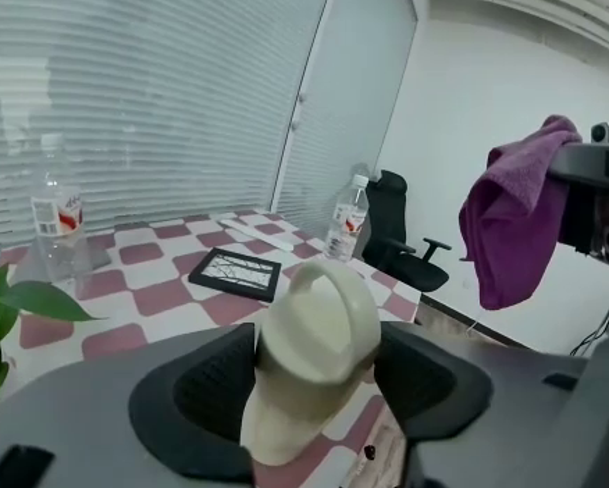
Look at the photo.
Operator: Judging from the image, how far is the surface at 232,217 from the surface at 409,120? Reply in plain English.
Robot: distance from the surface at 232,217 to the surface at 409,120 is roughly 63.3 in
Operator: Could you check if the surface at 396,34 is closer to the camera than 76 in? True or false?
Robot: True
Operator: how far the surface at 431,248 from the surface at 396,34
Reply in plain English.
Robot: As the crow flies, the surface at 431,248 to the surface at 396,34 is 63.5 in.
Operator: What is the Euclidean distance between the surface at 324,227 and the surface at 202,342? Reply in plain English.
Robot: The direct distance between the surface at 324,227 and the surface at 202,342 works out to 50.5 in.
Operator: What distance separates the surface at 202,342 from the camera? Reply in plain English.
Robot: The camera's distance to the surface at 202,342 comes out to 2.7 in.
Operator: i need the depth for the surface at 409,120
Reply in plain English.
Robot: By my estimate, the surface at 409,120 is 55.4 in from the camera.
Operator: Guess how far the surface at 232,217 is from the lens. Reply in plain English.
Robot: From where the picture was taken, the surface at 232,217 is about 25.2 in away.
